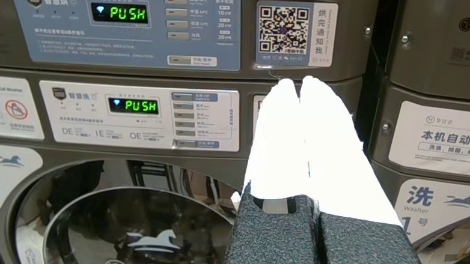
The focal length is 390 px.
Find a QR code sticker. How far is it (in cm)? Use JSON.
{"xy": [285, 20], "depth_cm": 48.5}
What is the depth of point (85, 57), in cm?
51.2
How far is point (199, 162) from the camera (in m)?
0.60
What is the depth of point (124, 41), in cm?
49.7
